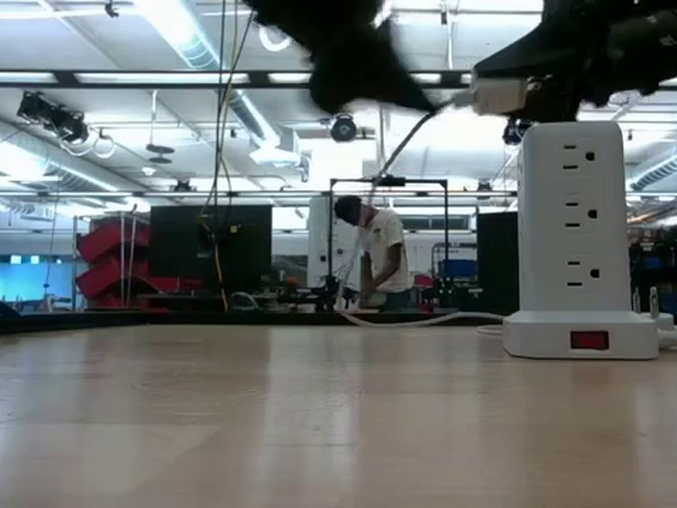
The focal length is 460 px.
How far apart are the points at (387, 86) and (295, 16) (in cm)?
7.9
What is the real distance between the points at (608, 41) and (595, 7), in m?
0.030
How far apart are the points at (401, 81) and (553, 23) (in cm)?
12.3
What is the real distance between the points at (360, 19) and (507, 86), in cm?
17.8
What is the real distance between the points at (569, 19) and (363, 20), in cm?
16.6
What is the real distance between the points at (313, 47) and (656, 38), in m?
0.255
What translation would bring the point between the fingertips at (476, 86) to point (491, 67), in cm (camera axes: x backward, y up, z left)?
1.7, 0.9, -0.9
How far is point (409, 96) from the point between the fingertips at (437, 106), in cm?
2.9
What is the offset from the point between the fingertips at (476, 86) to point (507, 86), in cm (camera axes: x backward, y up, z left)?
-1.6, 0.6, -2.9
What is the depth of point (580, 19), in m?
0.330
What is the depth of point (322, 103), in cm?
27.2
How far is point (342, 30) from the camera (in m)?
0.254
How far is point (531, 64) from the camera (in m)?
0.341
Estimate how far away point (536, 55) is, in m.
0.342
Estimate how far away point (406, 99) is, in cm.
35.5
